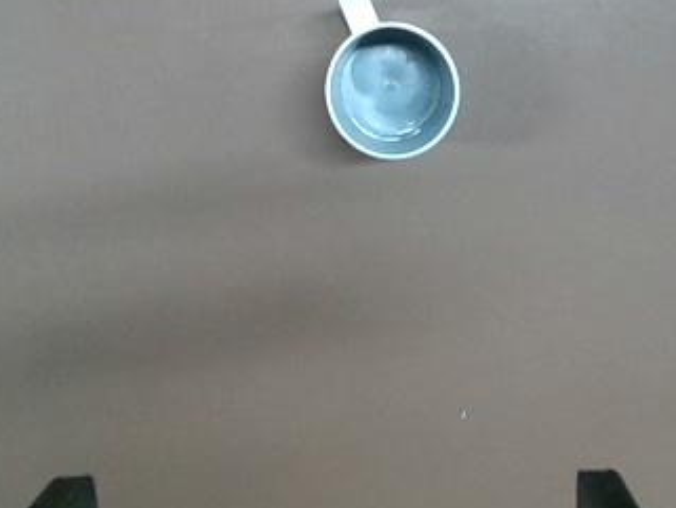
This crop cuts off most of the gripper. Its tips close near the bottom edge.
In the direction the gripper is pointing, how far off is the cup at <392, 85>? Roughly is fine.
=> About 17 in
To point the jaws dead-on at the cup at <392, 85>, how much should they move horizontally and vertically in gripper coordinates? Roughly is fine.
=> Right 1 in; up 3 in
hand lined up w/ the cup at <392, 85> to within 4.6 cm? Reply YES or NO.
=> NO
